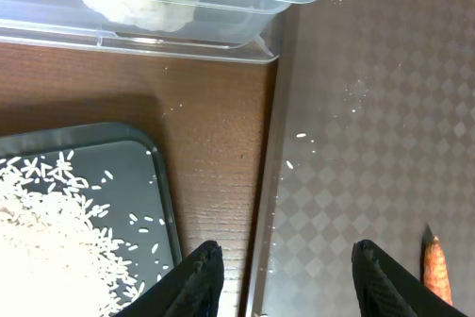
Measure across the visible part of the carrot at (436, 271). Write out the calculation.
True size ≈ 2.0 cm
Endpoints: (423, 274), (447, 270)
Size in the image = √((447 - 423)² + (274 - 270)²) = 24 px
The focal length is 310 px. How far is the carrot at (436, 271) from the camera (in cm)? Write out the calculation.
Depth = focal length · true size / size in the image = 310 · 2.0 / 24 = 25.8 cm
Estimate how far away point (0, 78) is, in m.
0.179
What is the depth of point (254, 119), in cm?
22.1
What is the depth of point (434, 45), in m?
0.266
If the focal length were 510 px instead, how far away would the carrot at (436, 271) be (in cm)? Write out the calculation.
Depth = focal length · true size / size in the image = 510 · 2.0 / 24 = 42.5 cm
